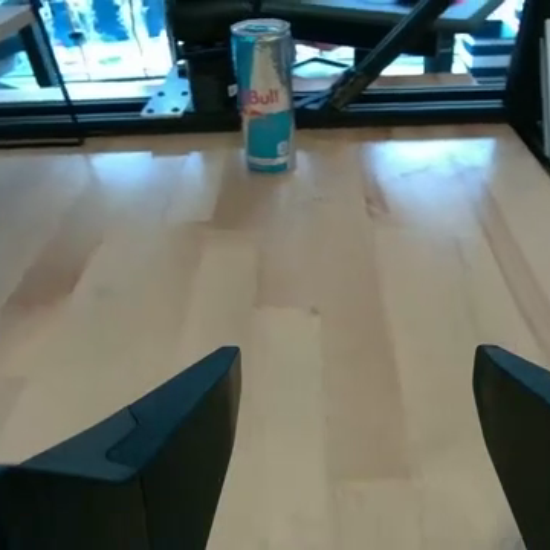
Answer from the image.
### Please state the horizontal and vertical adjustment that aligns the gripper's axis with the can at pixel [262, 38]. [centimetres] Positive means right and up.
[-4.8, 10.5]

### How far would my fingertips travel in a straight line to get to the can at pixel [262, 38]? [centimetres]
38.3

